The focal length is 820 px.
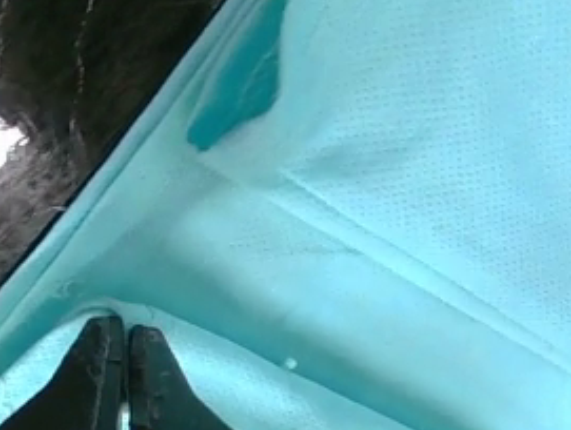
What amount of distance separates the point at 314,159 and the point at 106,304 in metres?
0.053

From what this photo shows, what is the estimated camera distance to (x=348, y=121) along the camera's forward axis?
157 millimetres

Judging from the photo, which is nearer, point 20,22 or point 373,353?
point 20,22

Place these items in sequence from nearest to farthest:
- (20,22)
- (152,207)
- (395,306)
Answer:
1. (20,22)
2. (152,207)
3. (395,306)

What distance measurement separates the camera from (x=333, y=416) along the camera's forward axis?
7.53 inches

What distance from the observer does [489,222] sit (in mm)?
175

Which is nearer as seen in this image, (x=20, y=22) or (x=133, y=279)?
(x=20, y=22)

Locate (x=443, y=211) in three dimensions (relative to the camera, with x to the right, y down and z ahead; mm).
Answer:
(31, -1, 171)

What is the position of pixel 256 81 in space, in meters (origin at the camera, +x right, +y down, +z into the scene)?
(-0.006, -0.024, 0.152)

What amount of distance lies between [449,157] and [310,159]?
0.087ft

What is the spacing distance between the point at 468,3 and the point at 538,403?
106 mm

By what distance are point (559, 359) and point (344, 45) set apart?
0.100m

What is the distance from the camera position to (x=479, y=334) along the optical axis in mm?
196

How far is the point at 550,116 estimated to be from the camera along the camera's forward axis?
16.5cm

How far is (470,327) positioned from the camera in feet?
0.640

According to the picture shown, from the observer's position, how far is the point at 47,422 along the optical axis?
93 mm

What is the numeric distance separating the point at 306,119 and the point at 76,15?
46 mm

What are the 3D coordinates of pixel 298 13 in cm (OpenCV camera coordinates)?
(0.2, -3.5, 14.7)

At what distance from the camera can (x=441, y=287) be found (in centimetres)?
18.6

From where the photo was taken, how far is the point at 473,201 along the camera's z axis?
0.171 meters

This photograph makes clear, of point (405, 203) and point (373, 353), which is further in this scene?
point (373, 353)

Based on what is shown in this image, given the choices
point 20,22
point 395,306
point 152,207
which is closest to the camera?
point 20,22

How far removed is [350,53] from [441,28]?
1.6cm
